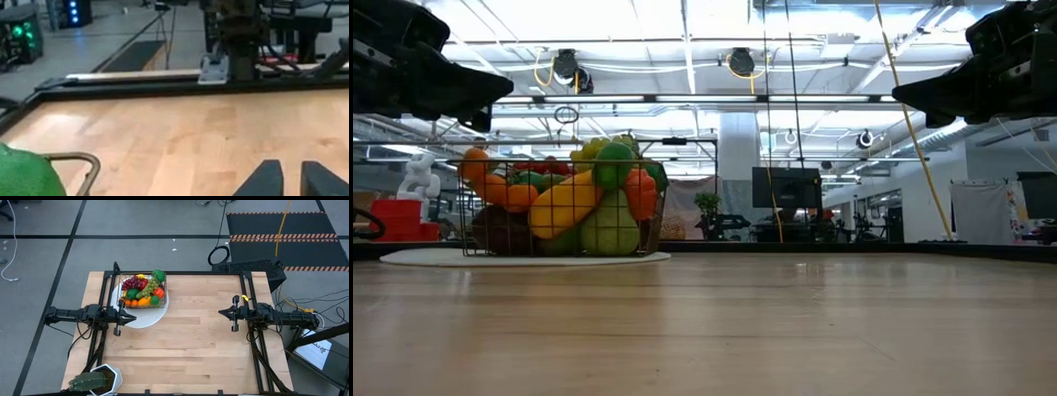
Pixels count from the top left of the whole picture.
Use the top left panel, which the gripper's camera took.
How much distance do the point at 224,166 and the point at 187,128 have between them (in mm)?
134

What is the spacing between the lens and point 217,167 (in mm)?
497

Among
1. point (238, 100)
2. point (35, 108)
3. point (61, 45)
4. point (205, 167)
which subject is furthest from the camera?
point (61, 45)

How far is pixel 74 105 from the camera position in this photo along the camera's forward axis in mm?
772

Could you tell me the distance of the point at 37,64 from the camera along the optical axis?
4.827m

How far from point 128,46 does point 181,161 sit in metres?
4.684

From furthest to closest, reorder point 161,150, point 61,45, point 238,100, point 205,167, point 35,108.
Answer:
point 61,45 > point 35,108 > point 238,100 > point 161,150 > point 205,167

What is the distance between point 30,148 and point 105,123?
0.111 meters

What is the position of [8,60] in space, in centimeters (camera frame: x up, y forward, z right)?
(38.8, 485.2, -171.4)

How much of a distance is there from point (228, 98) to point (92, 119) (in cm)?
22.4

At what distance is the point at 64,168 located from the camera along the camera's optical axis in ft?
1.773

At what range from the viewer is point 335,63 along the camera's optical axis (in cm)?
70.9

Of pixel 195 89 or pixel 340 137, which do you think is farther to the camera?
pixel 195 89

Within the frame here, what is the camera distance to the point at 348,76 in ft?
2.367

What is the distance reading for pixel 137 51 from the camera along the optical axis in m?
4.921

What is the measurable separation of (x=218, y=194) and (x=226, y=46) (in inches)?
14.61

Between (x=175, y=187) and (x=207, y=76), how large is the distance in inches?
13.92

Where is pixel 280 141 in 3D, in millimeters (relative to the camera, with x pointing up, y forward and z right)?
(-57, 542, 139)

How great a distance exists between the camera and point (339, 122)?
1.902 feet

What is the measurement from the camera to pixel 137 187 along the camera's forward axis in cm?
47.7

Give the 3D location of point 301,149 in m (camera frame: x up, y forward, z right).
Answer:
(-0.065, 0.514, 0.159)

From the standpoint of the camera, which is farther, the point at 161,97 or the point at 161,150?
the point at 161,97

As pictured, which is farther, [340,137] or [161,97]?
[161,97]
